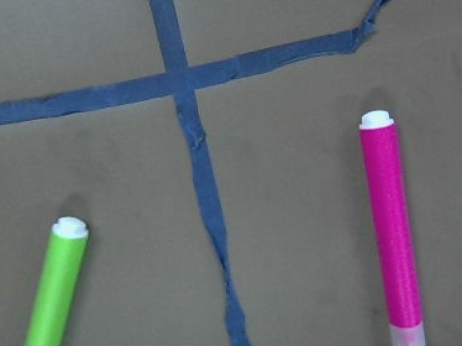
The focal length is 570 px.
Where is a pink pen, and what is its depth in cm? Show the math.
Position in the image: (377, 129)
Edge pixels: (379, 258), (412, 253)
Span in pixels = sqrt((412 - 379)^2 + (258 - 253)^2) = 33 px
Real span ≈ 1.5 cm
Distance = focal length * real span / span in pixels = 570 * 1.5 / 33 = 25.9 cm
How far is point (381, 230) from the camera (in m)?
0.257
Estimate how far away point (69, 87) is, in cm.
25.2
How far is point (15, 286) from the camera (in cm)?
26.6
